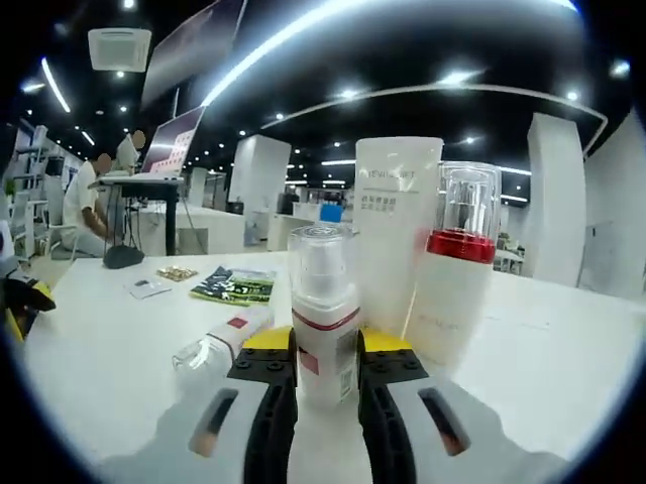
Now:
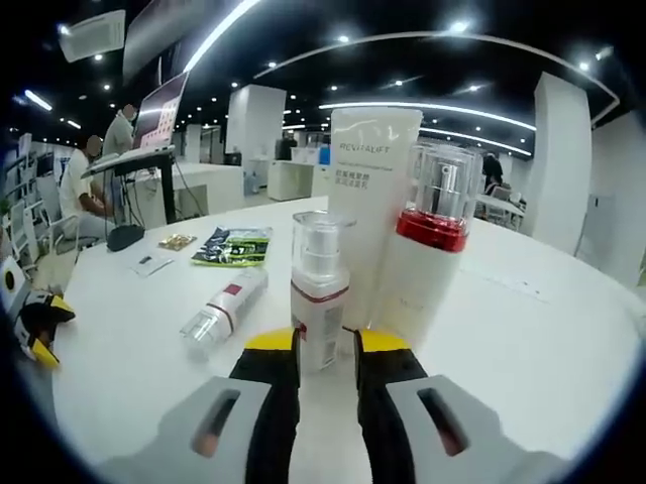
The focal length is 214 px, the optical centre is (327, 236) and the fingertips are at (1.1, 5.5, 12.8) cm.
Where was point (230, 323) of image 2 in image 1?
[231, 356]
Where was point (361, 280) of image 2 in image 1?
[390, 308]
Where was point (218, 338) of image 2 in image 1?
[217, 369]
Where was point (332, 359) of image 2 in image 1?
[348, 389]
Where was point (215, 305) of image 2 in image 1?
[216, 335]
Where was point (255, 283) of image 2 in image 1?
[261, 320]
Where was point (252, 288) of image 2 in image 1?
[258, 325]
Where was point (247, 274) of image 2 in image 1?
[251, 312]
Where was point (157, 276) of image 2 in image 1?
[153, 301]
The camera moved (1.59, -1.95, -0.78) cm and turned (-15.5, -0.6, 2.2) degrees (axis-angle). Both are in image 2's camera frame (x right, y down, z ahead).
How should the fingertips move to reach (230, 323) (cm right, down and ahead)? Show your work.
In image 1: (231, 356)
Lens distortion: too large to triangulate
Depth ~ 15.9 cm
Right of the camera ~ -8.3 cm
Down from the camera ~ 7.5 cm
Offset = (right, down, depth) - fingertips = (-8.3, 7.5, 15.9) - (1.1, 5.5, 12.8) = (-9.4, 2.0, 3.1) cm
Would the fingertips close on that exact spot? no
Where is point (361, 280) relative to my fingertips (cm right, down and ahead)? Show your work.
In image 1: (390, 308)
Lens distortion: too large to triangulate
Depth ~ 13.3 cm
Right of the camera = (x - centre x) * depth / focal length = (361 - 327) * 13.3 / 214 = 2.1 cm
Down from the camera = (y - centre y) * depth / focal length = (280 - 236) * 13.3 / 214 = 2.7 cm
Offset = (right, down, depth) - fingertips = (2.1, 2.7, 13.3) - (1.1, 5.5, 12.8) = (1.0, -2.8, 0.5) cm
Would the fingertips close on that exact spot? no
